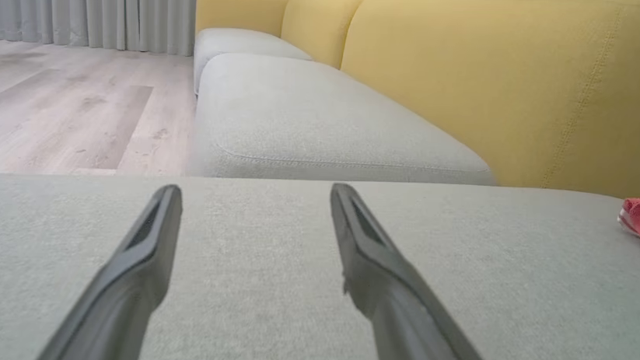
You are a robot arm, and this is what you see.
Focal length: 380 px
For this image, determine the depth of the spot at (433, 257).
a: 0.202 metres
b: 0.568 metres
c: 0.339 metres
c

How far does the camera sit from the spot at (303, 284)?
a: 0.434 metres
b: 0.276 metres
b

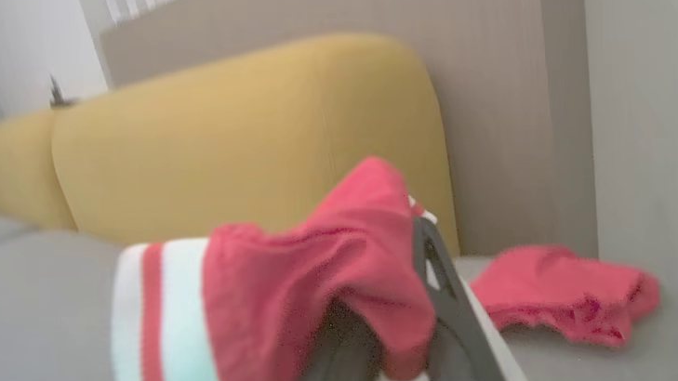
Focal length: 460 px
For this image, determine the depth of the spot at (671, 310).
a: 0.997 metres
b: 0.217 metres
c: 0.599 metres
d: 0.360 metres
d

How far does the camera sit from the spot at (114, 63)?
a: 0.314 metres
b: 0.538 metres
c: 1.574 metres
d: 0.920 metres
c

